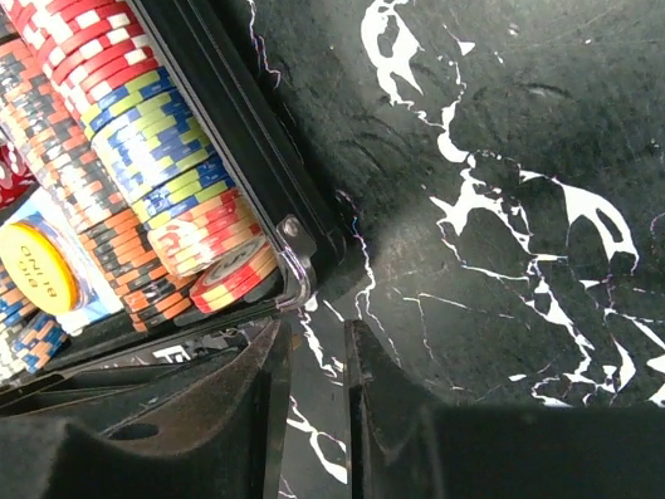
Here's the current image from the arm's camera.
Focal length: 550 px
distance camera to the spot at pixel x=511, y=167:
15.3 cm
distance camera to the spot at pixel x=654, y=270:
14.4 cm
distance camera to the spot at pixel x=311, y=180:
18.3 cm
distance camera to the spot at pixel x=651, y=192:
13.6 cm
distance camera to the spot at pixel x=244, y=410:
9.0 cm
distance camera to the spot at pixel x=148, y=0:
15.5 cm
